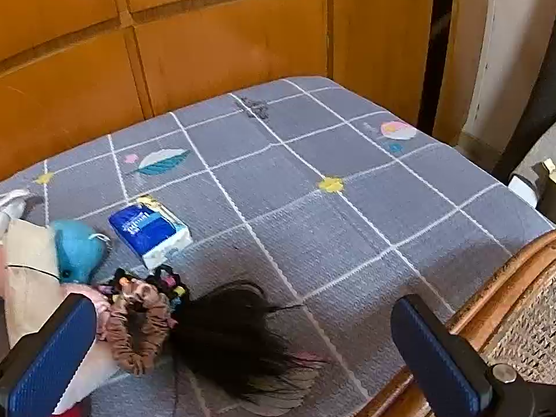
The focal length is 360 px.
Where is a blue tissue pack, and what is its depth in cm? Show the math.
Pixel: (149, 228)
Edges: (129, 248), (170, 212)
Span in pixels = √((170 − 129)² + (248 − 212)²) = 55 px
True span ≈ 5.3 cm
Depth = focal length × true span ÷ span in pixels = 360 × 5.3 ÷ 55 = 34.7 cm
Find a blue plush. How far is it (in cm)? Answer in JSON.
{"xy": [79, 249], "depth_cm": 28.6}
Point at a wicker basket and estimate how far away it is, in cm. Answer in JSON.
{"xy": [537, 319], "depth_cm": 15.2}
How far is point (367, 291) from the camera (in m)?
0.282
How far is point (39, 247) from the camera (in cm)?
24.1
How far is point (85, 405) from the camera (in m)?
0.220
